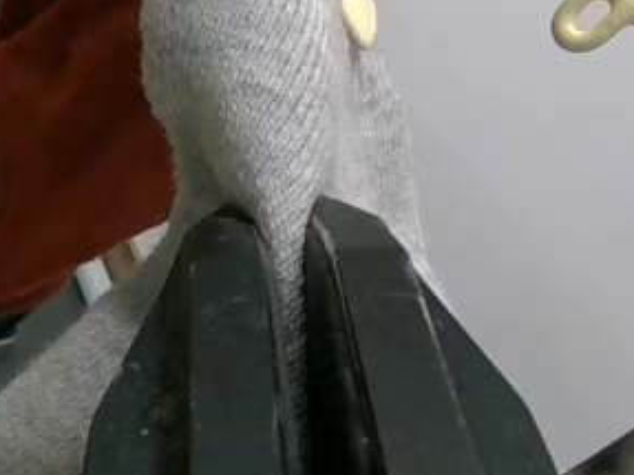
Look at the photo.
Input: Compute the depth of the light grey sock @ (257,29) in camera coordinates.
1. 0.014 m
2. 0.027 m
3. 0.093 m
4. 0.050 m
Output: 3
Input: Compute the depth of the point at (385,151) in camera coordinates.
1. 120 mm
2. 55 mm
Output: 1
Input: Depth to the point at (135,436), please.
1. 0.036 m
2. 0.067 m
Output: 2
